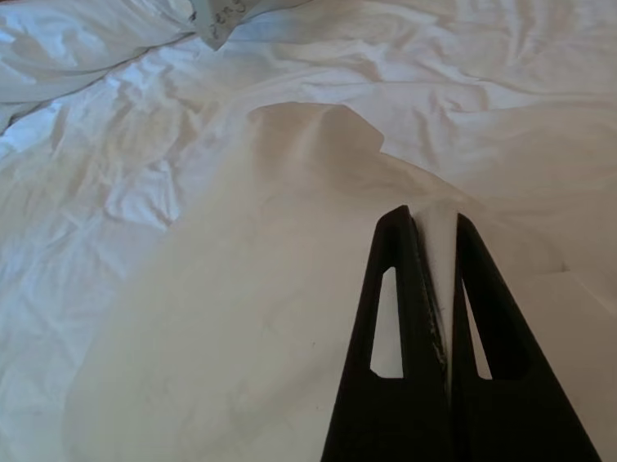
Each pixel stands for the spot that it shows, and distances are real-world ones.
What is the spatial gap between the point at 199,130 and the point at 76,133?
28.1 cm

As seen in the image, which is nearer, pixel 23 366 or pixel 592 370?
pixel 592 370

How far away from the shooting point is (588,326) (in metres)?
0.423

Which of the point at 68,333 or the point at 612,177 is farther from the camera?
the point at 68,333

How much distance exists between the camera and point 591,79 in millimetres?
631

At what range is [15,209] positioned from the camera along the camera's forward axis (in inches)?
37.48

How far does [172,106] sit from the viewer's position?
3.209 ft

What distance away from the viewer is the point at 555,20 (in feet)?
2.414

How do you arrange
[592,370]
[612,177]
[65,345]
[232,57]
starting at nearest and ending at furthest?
[592,370] < [612,177] < [65,345] < [232,57]

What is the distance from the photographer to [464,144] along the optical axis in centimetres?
65.5

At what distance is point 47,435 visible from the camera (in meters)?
0.623

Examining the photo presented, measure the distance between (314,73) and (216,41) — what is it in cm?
17.2

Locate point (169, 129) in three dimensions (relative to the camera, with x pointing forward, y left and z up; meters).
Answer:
(0.935, 0.229, 0.171)

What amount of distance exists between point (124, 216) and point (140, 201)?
32 mm

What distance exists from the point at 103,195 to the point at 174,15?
1.346ft

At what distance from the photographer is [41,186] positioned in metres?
0.967

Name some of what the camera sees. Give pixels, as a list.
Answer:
- white duvet (322, 167)

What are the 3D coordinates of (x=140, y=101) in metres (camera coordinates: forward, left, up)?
(1.031, 0.305, 0.239)
